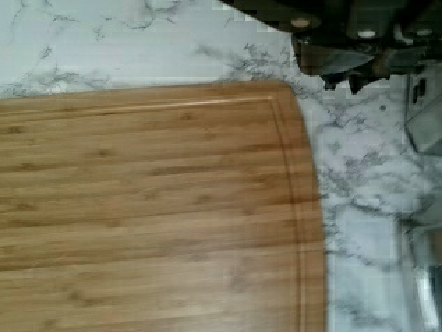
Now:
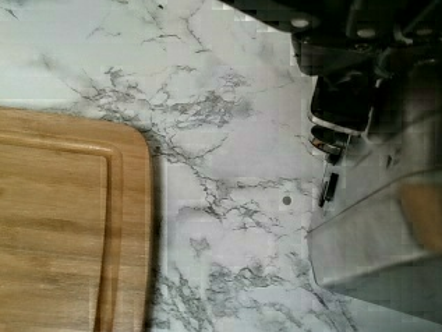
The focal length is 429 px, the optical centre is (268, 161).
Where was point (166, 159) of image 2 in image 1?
[299, 97]
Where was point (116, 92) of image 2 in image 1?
[255, 60]
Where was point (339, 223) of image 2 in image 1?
[435, 105]
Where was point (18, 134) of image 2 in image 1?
[212, 99]
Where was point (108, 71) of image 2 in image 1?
[245, 47]
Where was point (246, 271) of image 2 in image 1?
[367, 157]
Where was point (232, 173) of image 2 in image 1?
[343, 98]
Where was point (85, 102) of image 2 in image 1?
[238, 71]
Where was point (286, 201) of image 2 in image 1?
[382, 108]
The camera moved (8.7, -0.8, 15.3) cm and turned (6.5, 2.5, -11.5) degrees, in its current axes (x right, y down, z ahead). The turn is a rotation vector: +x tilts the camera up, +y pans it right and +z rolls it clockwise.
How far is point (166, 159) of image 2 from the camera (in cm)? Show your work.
Match in image 1: (299, 97)
Lens distortion: small
Without the rotation = (299, 97) rotated by (-6.5, -2.5, 11.5) degrees = (287, 151)
Shift in x = 287 - 166 = 121 px
Pixels from centre = 287 - 268 = 19 px
Depth = (focal length * move right - pixels from centre * move ahead) / shift = (429 * 8.7 - 19 * 15.3) / 121 = (3732.3 - 290.7) / 121 = 3441.6 / 121 = 28.4 cm
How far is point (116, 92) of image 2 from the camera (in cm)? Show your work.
Match in image 1: (255, 60)
Lens distortion: small
Without the rotation = (255, 60) rotated by (-6.5, -2.5, 11.5) degrees = (252, 107)
Shift in x = 252 - 116 = 136 px
Pixels from centre = 252 - 268 = -16 px
Depth = (focal length * move right - pixels from centre * move ahead) / shift = (429 * 8.7 - (-16) * 15.3) / 136 = (3732.3 - (-244.8)) / 136 = 3977.1 / 136 = 29.2 cm
